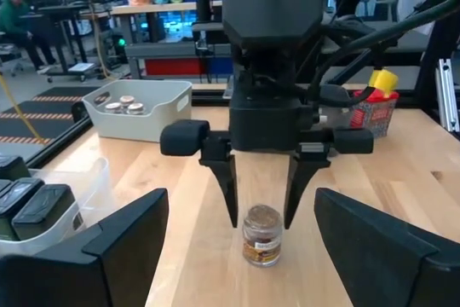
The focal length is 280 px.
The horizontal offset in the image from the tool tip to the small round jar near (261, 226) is 35 millimeters to the right.
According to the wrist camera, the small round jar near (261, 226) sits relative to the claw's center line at 99 millimeters down.
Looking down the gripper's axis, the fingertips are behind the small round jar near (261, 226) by 131 millimeters.
